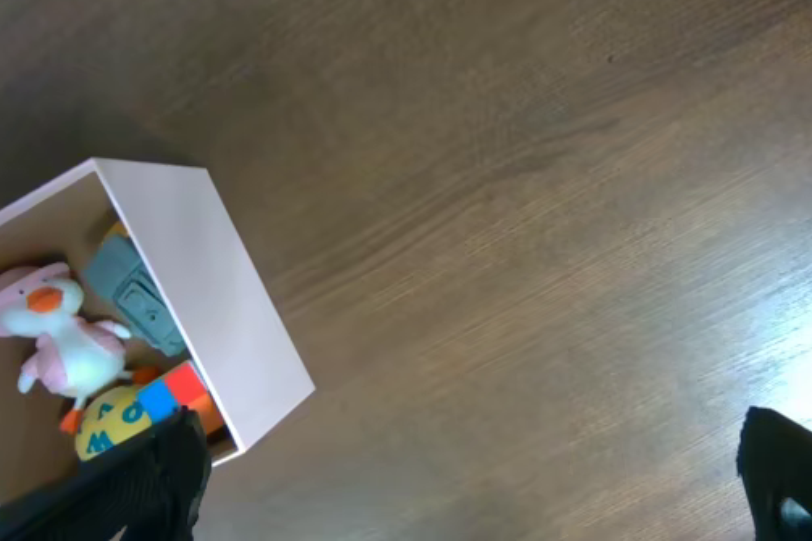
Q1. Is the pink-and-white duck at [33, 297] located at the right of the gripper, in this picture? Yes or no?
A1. No

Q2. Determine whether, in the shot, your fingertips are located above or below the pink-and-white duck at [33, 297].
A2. Below

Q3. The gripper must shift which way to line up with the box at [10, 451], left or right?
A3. left

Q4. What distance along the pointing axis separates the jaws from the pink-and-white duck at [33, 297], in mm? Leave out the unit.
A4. 239

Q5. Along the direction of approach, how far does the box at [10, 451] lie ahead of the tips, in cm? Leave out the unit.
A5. 19.0

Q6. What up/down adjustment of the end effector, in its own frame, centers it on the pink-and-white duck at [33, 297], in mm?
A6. down: 109

